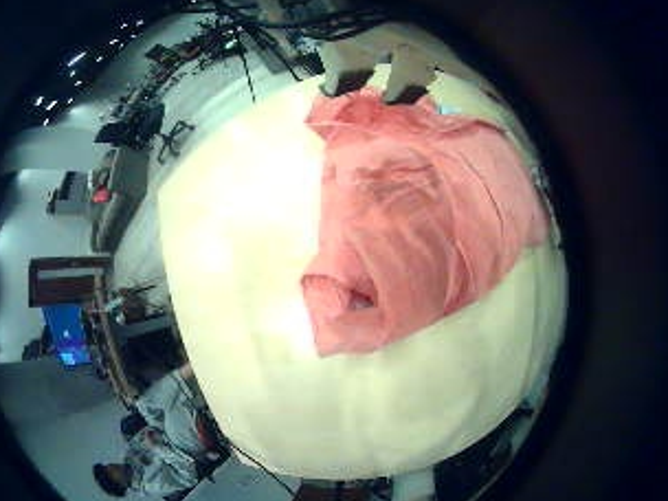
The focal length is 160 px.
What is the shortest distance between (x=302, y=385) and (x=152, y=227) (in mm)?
2327

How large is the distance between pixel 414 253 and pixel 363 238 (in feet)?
0.12

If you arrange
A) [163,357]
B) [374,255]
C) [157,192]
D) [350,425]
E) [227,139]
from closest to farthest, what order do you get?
[374,255] → [350,425] → [227,139] → [163,357] → [157,192]

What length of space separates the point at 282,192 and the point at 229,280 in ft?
0.48

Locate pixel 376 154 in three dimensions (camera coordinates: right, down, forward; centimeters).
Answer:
(3.6, -7.3, 12.3)

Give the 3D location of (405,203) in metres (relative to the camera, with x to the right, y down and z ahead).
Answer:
(0.054, -0.035, 0.124)

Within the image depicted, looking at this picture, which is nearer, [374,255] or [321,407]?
[374,255]

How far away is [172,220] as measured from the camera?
0.758 feet

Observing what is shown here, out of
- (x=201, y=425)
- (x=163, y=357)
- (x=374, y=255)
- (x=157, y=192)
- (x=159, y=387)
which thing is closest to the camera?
(x=374, y=255)

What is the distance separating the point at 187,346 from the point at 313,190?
35.9 cm

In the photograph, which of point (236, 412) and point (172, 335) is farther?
point (172, 335)

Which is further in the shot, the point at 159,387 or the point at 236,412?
the point at 159,387

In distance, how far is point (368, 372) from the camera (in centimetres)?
17.0

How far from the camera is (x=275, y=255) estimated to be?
0.647 ft

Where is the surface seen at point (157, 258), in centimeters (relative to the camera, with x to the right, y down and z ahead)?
(-186.7, -2.1, 110.1)

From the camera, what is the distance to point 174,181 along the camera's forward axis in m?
0.24

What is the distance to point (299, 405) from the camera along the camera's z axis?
6.60 inches

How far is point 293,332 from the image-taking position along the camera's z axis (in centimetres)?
18.3

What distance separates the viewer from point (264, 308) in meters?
0.19

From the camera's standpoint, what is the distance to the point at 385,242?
112mm

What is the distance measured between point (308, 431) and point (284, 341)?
16.7 centimetres

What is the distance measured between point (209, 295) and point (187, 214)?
16.7cm

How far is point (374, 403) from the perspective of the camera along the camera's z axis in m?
0.16
